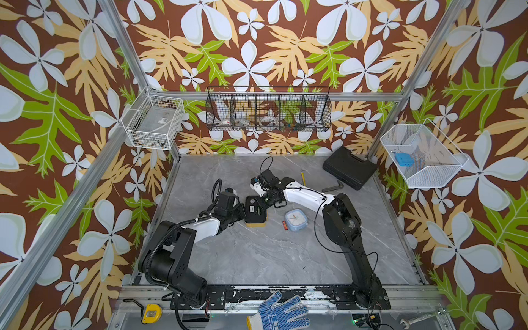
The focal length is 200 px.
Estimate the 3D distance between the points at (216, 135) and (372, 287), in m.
0.999
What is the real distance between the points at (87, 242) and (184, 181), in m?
0.536
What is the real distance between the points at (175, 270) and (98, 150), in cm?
50.5
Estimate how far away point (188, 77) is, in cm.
89.6
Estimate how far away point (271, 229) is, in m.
0.940
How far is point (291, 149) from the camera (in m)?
1.238
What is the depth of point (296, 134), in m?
1.151
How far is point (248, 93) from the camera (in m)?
0.932
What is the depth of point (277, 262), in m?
0.843
